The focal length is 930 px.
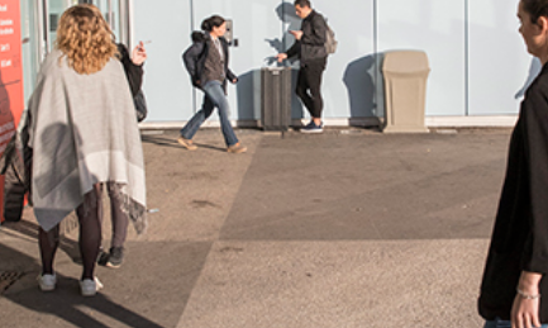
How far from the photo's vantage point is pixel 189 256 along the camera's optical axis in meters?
6.51

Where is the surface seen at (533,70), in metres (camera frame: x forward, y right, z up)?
(13.32, 3.75, 1.35)

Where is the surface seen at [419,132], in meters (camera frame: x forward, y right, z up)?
(12.92, 2.03, 0.44)

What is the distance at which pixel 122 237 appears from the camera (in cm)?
626

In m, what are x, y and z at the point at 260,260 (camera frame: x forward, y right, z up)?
(6.37, -0.09, -0.65)

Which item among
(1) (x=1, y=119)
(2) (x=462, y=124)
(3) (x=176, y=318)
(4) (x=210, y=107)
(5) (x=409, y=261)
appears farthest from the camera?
(2) (x=462, y=124)

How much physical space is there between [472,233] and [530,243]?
14.5 feet

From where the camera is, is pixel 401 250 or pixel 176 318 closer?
pixel 176 318

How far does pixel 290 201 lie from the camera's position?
27.4 ft

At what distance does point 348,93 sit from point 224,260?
290 inches

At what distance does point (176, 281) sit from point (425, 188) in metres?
3.68

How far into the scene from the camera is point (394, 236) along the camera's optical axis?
23.0 ft

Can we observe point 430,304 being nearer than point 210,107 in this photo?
Yes

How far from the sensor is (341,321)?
511 cm

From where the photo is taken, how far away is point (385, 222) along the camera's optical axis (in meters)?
7.47

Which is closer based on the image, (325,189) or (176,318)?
(176,318)

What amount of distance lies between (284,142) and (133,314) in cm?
695

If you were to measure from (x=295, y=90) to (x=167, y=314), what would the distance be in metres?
8.29

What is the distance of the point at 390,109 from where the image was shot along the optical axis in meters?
12.9

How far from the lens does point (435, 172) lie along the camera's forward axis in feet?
31.9

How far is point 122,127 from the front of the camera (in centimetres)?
560

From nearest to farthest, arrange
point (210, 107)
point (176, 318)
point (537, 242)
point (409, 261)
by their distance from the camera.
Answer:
point (537, 242) → point (176, 318) → point (409, 261) → point (210, 107)

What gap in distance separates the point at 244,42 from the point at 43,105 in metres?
8.05
